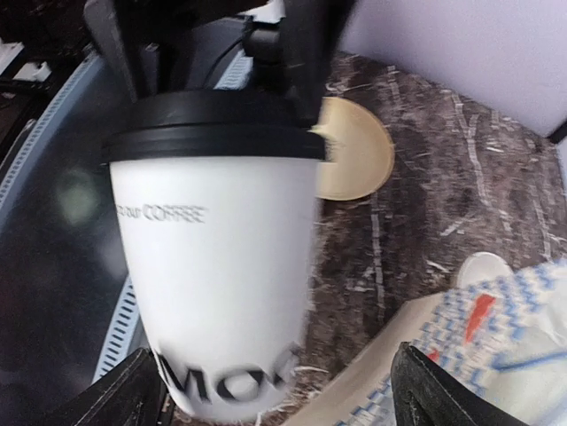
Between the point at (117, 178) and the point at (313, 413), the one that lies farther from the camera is the point at (313, 413).
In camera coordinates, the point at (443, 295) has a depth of 30.4 centimetres.
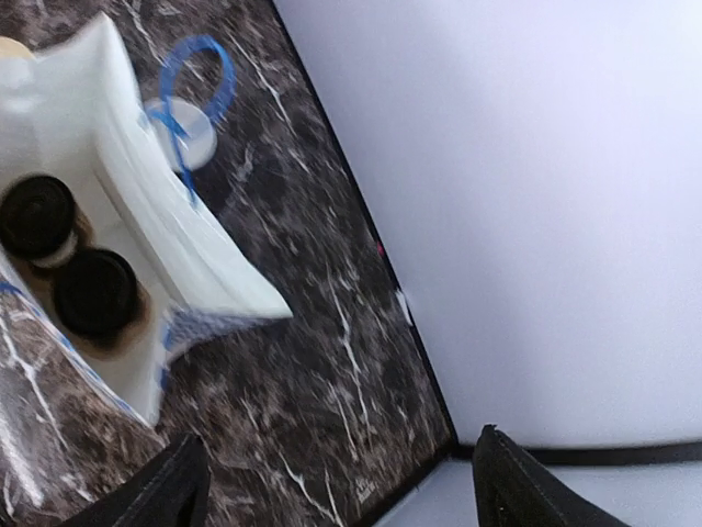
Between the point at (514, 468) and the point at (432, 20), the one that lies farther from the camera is the point at (432, 20).
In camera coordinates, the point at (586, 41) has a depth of 35.5 centimetres.
